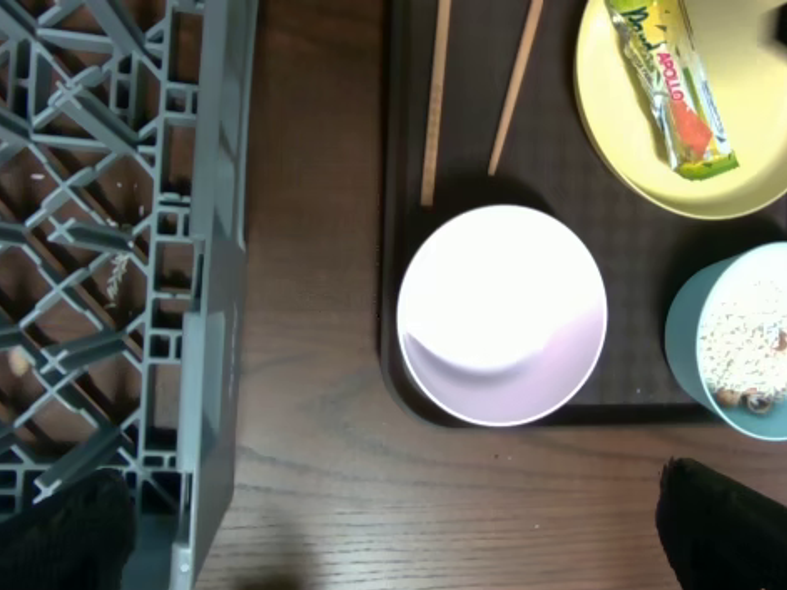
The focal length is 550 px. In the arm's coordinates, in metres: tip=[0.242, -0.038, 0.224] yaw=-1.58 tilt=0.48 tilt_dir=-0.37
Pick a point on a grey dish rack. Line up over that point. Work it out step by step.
Grey dish rack: pixel (109, 114)
Spot straight below the gripper: (313, 354)
Offset right in the image ≈ -0.097 m
Offset up in the image ≈ 0.118 m
Image right, in the arm's axes = (cos(yaw), sin(yaw)) = (cos(-1.58), sin(-1.58)) = (-0.009, -1.000)
Image up, in the arm's axes = (-sin(yaw), cos(yaw)) = (1.000, -0.009)
Move = offset right × image right + offset up × image up = -0.097 × (-0.009, -1.000) + 0.118 × (1.000, -0.009) = (0.119, 0.096) m
Target = tip + move = (0.242, -0.038) + (0.119, 0.096) = (0.361, 0.058) m
Length of the move = √(0.119² + 0.096²) = 0.153 m
Lined up before moving (within 0.02 m)? 0.153 ≥ 0.02, so no
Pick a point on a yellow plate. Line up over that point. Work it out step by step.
Yellow plate: pixel (774, 97)
Spot straight below the gripper: (313, 354)
Offset right in the image ≈ 0.306 m
Offset up in the image ≈ 0.172 m
Image right, in the arm's axes = (cos(yaw), sin(yaw)) = (cos(-1.58), sin(-1.58)) = (-0.009, -1.000)
Image up, in the arm's axes = (-sin(yaw), cos(yaw)) = (1.000, -0.009)
Move = offset right × image right + offset up × image up = 0.306 × (-0.009, -1.000) + 0.172 × (1.000, -0.009) = (0.169, -0.308) m
Target = tip + move = (0.242, -0.038) + (0.169, -0.308) = (0.411, -0.346) m
Length of the move = √(0.169² + (-0.308)²) = 0.351 m
Lined up before moving (within 0.02 m)? 0.351 ≥ 0.02, so no
